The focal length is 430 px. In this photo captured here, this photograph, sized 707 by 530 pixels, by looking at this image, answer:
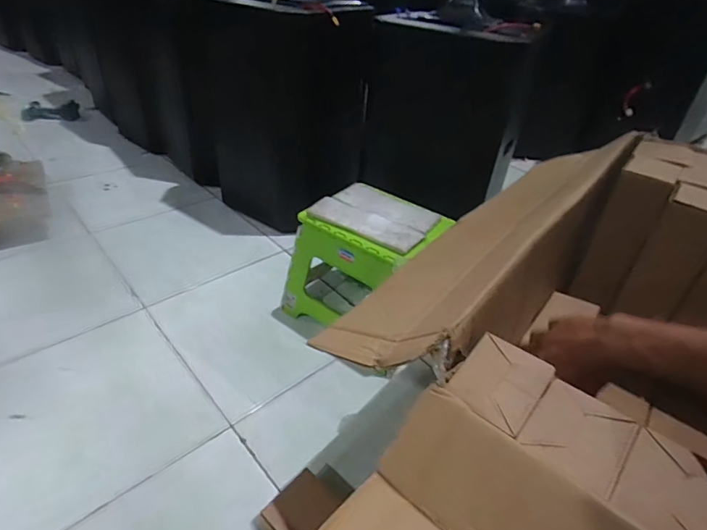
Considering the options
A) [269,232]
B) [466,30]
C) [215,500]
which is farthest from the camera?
[269,232]

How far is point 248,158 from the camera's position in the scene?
50.68 inches

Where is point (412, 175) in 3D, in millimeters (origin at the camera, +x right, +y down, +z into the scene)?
(175, -267, 1289)

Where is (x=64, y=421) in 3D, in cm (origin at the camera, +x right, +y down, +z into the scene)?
(-52.1, 28.2, 78.1)

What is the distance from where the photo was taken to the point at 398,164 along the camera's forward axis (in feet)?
4.36

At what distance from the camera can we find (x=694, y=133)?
2.20m

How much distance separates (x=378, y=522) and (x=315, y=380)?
1.686 feet

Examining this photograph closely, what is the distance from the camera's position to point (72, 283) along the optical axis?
1.02m

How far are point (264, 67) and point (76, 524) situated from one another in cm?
103.8

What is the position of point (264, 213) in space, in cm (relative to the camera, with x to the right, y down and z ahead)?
(-27.4, -15.9, 133.5)

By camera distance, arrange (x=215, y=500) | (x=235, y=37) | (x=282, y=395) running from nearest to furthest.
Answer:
1. (x=215, y=500)
2. (x=282, y=395)
3. (x=235, y=37)

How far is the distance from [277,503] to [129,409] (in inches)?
14.58

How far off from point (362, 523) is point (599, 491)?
7.37 inches

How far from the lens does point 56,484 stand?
27.38 inches

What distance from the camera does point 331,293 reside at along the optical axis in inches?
42.83

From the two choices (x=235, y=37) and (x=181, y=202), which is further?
(x=181, y=202)

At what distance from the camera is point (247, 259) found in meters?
1.16

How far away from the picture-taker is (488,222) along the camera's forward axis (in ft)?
2.33

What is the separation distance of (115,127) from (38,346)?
1.19 meters

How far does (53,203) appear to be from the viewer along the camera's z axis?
1.28 m

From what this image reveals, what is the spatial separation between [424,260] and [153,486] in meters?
0.56

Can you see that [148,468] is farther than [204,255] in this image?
No
